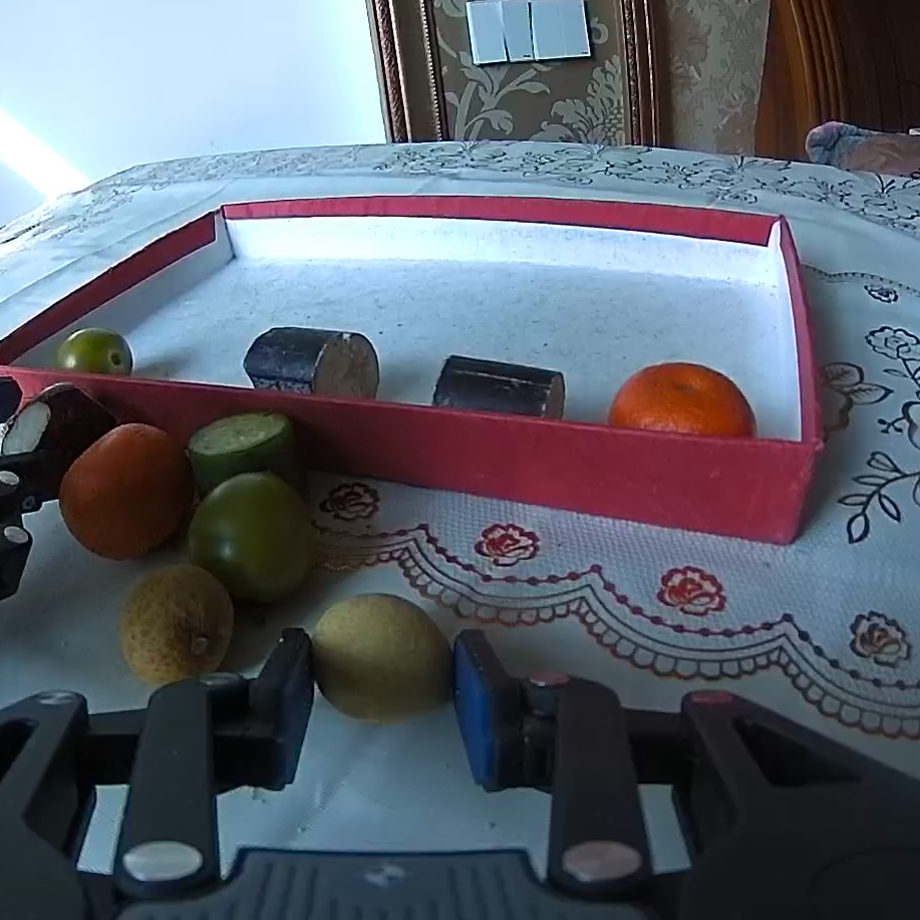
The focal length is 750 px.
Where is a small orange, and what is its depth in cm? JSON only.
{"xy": [681, 402], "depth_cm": 19.5}
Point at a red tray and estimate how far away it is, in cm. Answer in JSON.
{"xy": [606, 473], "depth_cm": 19.6}
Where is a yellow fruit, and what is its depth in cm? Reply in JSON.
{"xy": [380, 655], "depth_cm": 13.5}
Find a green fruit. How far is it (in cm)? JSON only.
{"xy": [94, 352], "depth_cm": 29.6}
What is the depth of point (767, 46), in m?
0.97
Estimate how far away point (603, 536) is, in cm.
20.2
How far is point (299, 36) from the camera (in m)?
0.88
